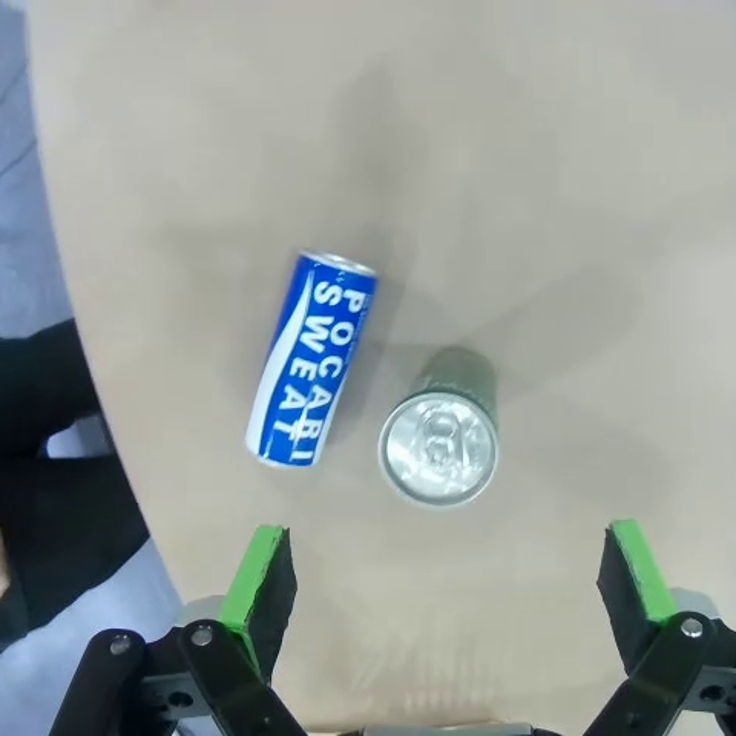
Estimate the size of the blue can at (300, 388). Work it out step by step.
Physical span ≈ 13.3 cm
Opposite edges: (276, 465), (341, 258)
Span in the image = √((341 − 276)² + (465 − 258)²) = 217 px
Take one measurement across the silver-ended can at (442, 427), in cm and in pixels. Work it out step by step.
Physical span ≈ 4.8 cm
Opposite edges: (384, 427), (496, 427)
Span in the image = 496 − 384 = 112 px
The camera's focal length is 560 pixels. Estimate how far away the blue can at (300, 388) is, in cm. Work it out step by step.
Distance = focal length × physical span ÷ span in the image = 560 × 13.3 ÷ 217 = 34.3 cm
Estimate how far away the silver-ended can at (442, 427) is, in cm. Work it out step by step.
Distance = focal length × physical span ÷ span in the image = 560 × 4.8 ÷ 112 = 24.0 cm
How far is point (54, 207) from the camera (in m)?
0.387
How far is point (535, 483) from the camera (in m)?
0.369
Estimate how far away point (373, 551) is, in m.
0.396
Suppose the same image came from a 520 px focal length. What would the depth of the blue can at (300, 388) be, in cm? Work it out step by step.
Distance = focal length × physical span ÷ span in the image = 520 × 13.3 ÷ 217 = 31.9 cm
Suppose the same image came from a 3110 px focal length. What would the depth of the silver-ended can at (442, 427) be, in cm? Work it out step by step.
Distance = focal length × physical span ÷ span in the image = 3110 × 4.8 ÷ 112 = 133.3 cm
